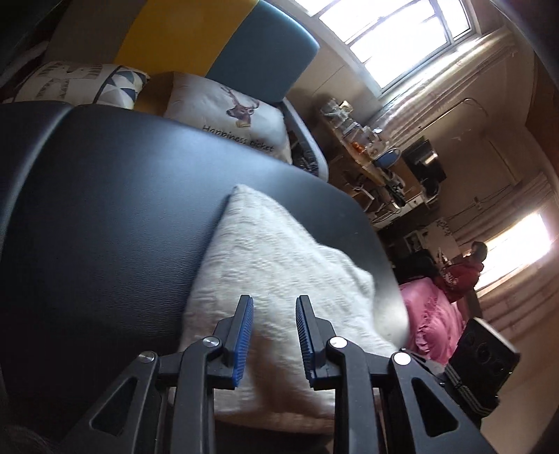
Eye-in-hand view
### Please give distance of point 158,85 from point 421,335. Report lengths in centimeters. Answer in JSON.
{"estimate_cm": 157.4}

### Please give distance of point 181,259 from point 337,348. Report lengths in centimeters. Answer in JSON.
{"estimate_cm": 20.0}

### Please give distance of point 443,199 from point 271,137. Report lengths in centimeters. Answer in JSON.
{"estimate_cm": 273.7}

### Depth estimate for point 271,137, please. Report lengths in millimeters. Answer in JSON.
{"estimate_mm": 730}

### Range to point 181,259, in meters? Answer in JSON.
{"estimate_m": 0.226}

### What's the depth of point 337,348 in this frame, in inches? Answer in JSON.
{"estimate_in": 2.9}

